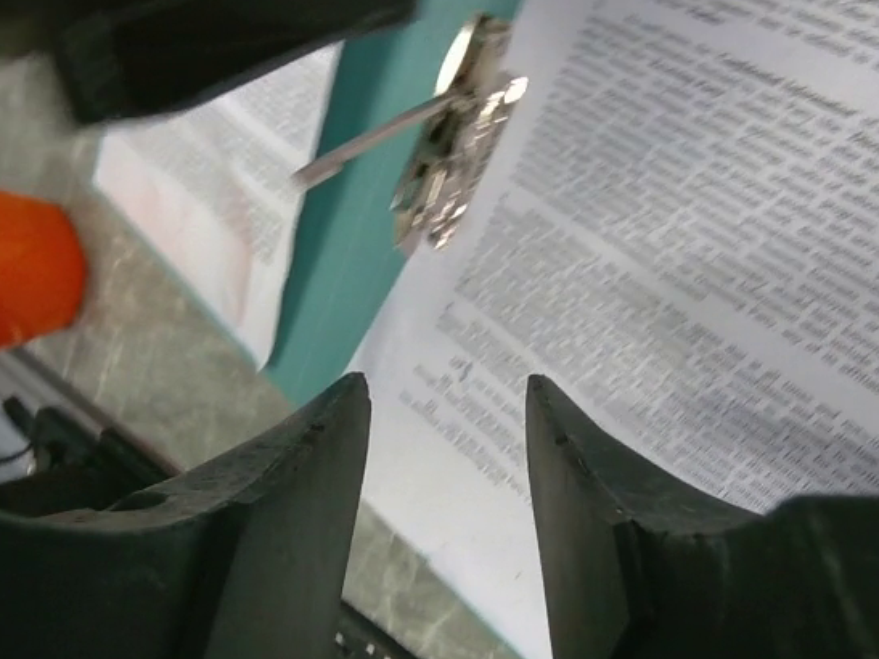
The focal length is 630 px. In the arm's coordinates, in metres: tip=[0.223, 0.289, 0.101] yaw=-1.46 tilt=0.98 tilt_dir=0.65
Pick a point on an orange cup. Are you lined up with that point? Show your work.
Orange cup: at (13, 267)
Spot straight below the gripper: (599, 352)
Error right in the picture ≈ -0.374 m
Error up in the picture ≈ 0.026 m
Picture right, in the arm's axes = (cos(yaw), sin(yaw)) = (cos(-1.46), sin(-1.46)) = (0.111, -0.994)
Picture up, in the arm's axes = (-sin(yaw), cos(yaw)) = (0.994, 0.111)
Move = error right × picture right + error up × picture up = -0.374 × (0.111, -0.994) + 0.026 × (0.994, 0.111) = (-0.016, 0.375) m
Goal = tip + move = (0.223, 0.289) + (-0.016, 0.375) = (0.207, 0.664) m
Length of the move = √((-0.016)² + 0.375²) = 0.375 m
Lined up (within 0.02 m)? 0.375 ≥ 0.02, so no
